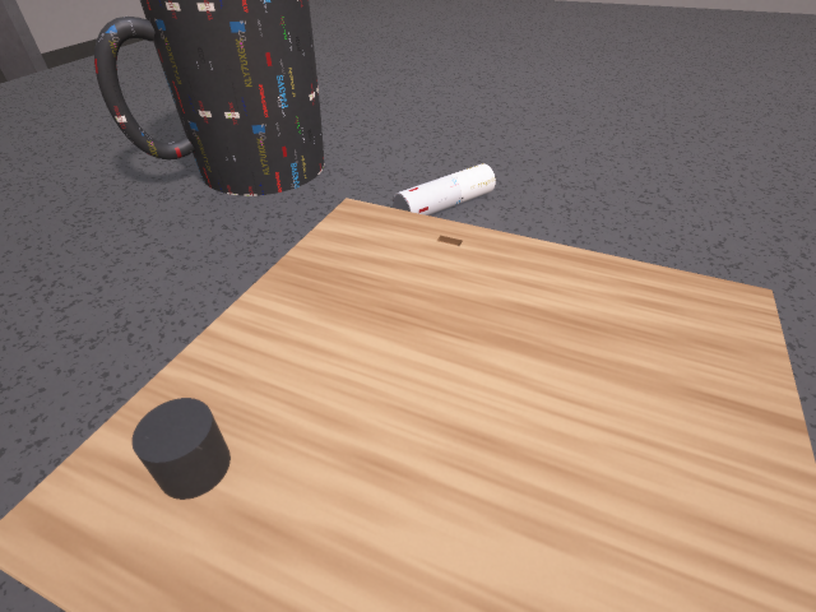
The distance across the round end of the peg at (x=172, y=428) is 2.0 cm.
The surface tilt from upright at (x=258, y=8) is 0 degrees.
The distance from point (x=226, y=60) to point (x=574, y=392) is 23.5 cm.
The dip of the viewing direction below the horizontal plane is 41 degrees.
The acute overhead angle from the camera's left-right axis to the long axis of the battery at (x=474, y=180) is 36 degrees.
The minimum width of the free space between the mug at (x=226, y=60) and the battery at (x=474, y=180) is 7.2 cm.
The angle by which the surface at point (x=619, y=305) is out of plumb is 90 degrees.
